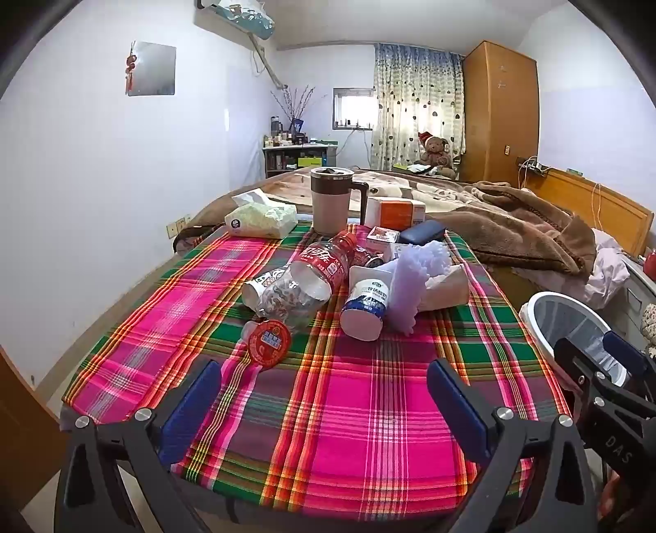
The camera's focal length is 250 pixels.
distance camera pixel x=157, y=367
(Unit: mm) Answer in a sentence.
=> Measured from the camera, pixel x=157, y=367 is 216 mm away.
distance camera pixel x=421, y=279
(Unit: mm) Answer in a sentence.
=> Measured from the camera, pixel x=421, y=279 is 193 mm away.
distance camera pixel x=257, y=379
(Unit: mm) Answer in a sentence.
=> Measured from the camera, pixel x=257, y=379 is 218 mm away.
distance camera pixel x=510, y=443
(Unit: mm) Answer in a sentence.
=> Measured from the camera, pixel x=510, y=443 is 45 mm away.
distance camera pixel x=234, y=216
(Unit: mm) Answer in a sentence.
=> Measured from the camera, pixel x=234, y=216 is 494 mm away.
